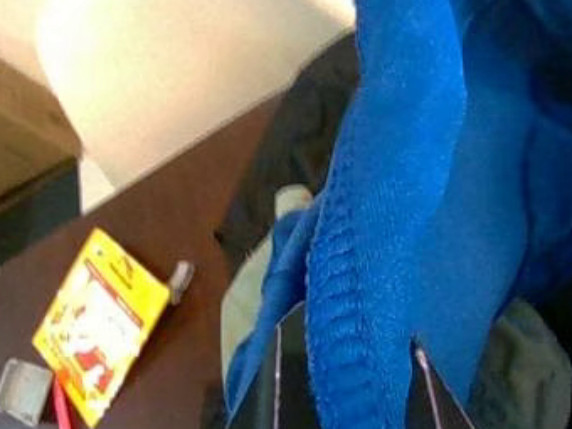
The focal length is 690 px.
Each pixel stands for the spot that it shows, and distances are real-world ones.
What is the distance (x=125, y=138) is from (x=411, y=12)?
0.702 metres

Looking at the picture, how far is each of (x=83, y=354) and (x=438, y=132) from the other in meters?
0.562

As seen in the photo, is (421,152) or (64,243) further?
(64,243)

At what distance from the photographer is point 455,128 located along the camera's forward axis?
0.302 feet

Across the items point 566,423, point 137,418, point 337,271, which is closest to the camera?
point 337,271

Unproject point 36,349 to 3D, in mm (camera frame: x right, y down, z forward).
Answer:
(-239, 129, 641)

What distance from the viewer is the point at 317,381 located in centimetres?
7.4

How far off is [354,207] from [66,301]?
58.8 cm

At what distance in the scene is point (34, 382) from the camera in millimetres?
620

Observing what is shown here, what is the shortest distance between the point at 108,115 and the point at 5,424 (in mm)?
338

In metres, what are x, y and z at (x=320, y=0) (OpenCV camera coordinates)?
(0.034, -0.213, 0.682)

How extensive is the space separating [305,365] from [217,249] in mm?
489

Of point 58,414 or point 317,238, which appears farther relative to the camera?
point 58,414

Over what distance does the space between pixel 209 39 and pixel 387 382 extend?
26.98 inches

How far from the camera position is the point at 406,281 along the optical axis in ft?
0.260

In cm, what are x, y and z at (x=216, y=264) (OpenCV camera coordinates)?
(-5.8, 4.2, 56.2)

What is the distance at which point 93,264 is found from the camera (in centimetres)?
61.2

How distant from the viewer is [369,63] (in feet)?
0.329

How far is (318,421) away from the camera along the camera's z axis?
7.4 centimetres

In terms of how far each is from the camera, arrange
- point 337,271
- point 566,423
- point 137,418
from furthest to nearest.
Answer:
1. point 137,418
2. point 566,423
3. point 337,271

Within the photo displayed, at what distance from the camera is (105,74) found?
72.6 cm

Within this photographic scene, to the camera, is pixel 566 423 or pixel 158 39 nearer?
pixel 566 423

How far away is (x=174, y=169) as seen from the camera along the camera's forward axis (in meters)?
0.626
